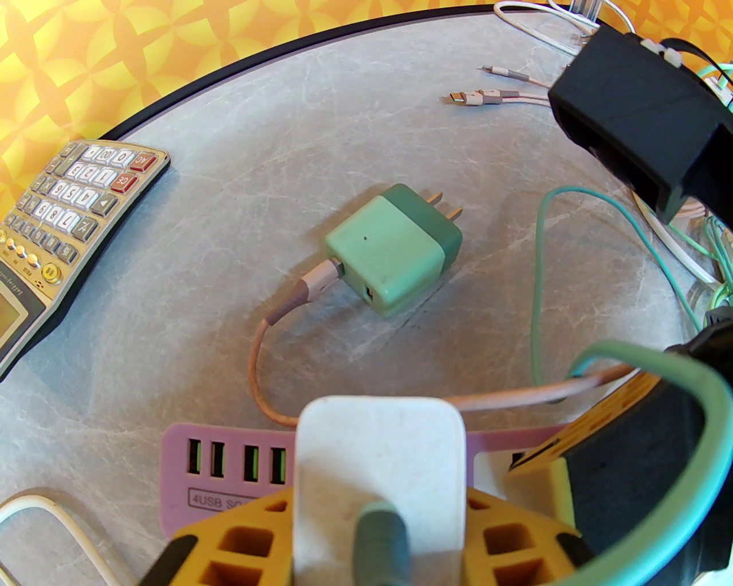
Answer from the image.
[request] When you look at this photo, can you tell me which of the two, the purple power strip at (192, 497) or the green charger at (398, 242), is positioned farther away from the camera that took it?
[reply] green charger
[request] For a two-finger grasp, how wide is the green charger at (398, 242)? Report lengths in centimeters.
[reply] 5.0
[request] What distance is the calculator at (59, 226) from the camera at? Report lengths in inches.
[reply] 6.6
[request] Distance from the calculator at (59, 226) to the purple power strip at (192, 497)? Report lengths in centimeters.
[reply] 18.0
